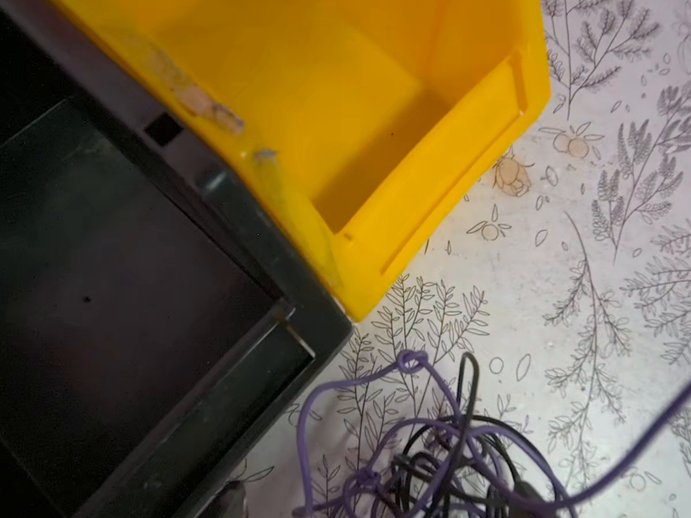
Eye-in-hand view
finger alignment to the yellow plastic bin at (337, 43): left 2.3cm, up 9.7cm
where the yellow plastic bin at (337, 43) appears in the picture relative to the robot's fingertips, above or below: above
